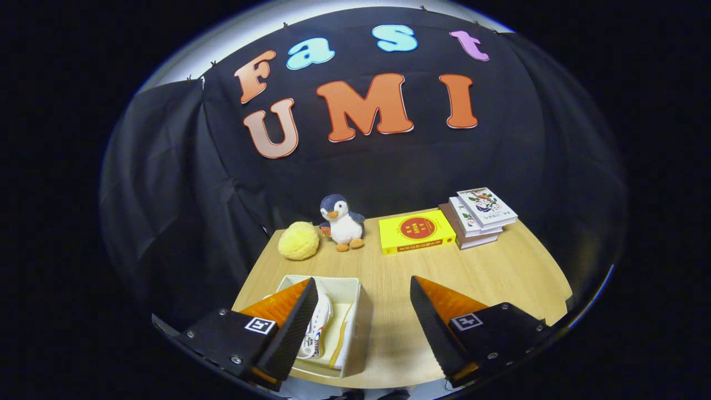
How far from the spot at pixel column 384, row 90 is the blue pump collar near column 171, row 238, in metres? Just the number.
Not visible.

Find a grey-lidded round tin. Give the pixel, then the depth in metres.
Not in frame.

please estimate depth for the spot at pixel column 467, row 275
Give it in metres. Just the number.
0.440

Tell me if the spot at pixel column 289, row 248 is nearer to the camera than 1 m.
Yes.

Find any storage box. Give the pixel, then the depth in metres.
column 351, row 311, 0.279 m

